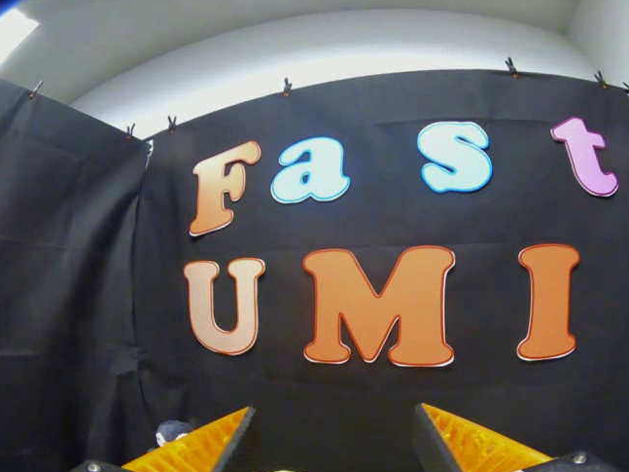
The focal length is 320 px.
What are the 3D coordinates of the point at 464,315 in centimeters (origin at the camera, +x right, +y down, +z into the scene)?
(32.6, 19.2, 62.0)

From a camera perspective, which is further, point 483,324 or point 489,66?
point 489,66

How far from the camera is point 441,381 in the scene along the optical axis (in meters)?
0.594

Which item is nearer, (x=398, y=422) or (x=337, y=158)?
(x=398, y=422)

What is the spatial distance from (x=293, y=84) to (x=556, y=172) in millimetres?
905

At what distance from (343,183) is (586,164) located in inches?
26.08

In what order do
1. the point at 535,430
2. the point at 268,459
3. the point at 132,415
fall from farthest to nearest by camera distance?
the point at 132,415
the point at 268,459
the point at 535,430

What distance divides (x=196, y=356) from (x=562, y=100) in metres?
1.432

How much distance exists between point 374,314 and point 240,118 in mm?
885

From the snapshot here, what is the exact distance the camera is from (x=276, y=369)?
0.762 meters

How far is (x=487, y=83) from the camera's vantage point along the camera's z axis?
739 mm

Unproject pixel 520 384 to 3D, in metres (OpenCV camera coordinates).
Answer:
(0.453, 0.358, 0.519)

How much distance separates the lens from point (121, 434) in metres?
0.769

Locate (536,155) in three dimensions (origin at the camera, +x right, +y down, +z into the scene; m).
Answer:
(0.545, -0.259, 0.643)

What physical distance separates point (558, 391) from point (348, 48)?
1379mm

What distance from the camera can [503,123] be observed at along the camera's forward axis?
69.7 centimetres

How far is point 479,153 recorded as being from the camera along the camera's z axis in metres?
0.701

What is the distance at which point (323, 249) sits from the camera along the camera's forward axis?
0.796 metres

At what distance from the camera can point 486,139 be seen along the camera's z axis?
70.3cm

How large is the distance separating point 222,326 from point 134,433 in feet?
2.083

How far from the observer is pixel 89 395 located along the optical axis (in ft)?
2.504

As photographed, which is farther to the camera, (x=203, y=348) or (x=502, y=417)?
(x=203, y=348)

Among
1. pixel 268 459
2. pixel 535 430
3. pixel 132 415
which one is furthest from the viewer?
pixel 132 415
